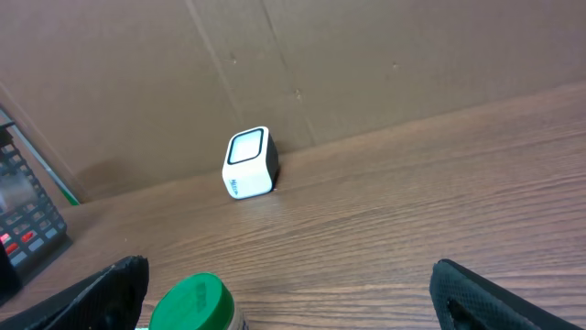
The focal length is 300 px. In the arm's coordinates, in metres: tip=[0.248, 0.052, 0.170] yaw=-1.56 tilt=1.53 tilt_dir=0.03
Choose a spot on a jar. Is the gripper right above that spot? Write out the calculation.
Jar: at (196, 307)
Spot straight below the gripper: below the picture
Offset right in the picture ≈ -0.119 m
Offset up in the picture ≈ 0.089 m
Picture right, in the arm's axes = (cos(yaw), sin(yaw)) = (cos(-1.56), sin(-1.56)) = (0.011, -1.000)
Picture up, in the arm's axes = (-sin(yaw), cos(yaw)) = (1.000, 0.011)
Move = offset right × picture right + offset up × picture up = -0.119 × (0.011, -1.000) + 0.089 × (1.000, 0.011) = (0.088, 0.120) m
Target = tip + move = (0.248, 0.052) + (0.088, 0.120) = (0.336, 0.172) m
Length of the move = √(0.088² + 0.120²) = 0.149 m
Lined up (within 0.02 m)? 0.149 ≥ 0.02, so no
